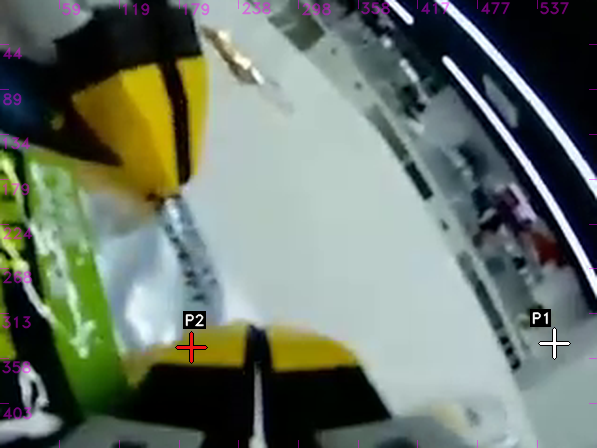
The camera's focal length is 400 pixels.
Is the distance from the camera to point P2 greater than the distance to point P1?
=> No.
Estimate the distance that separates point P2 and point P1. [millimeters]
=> 3539 millimetres.
